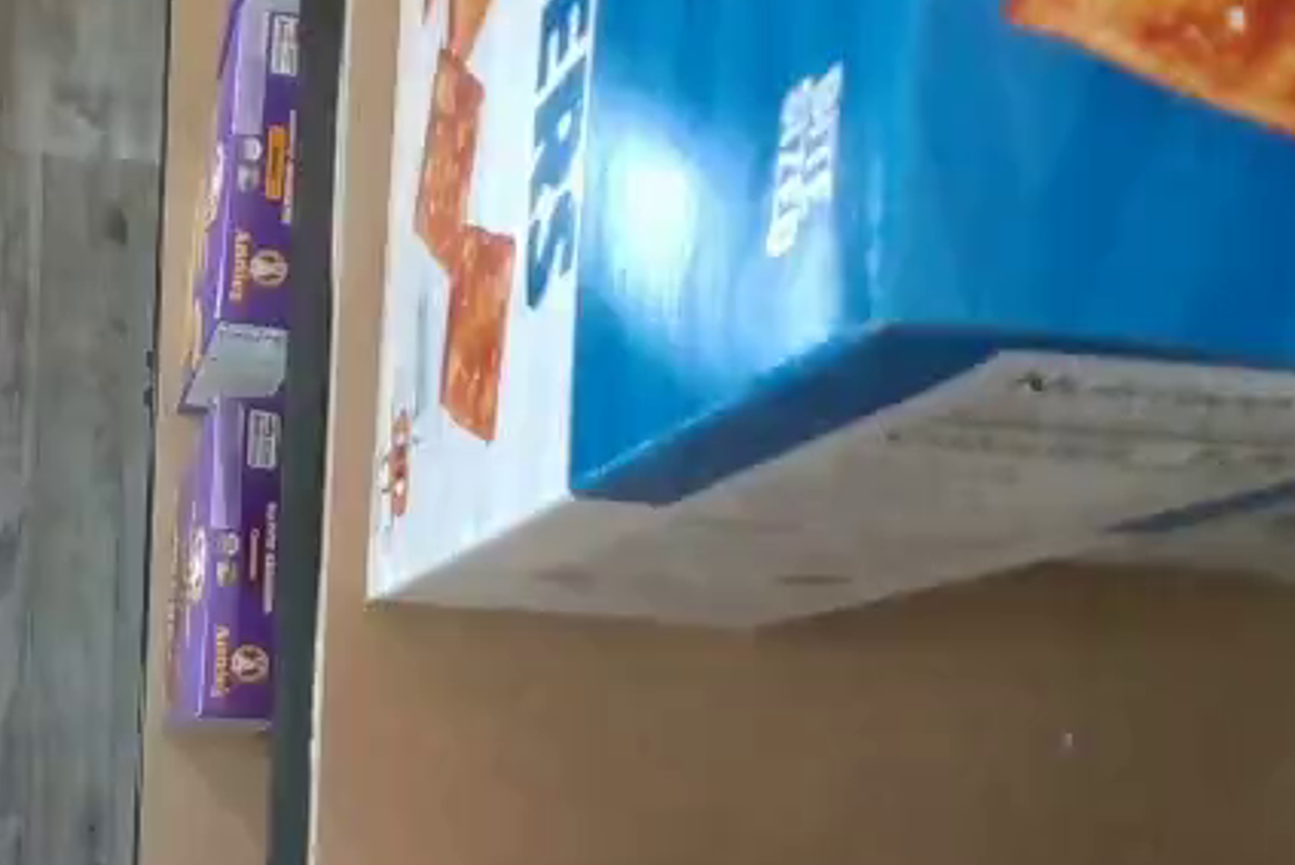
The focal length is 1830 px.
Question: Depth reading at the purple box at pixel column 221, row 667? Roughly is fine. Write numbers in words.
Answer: seventy-eight centimetres

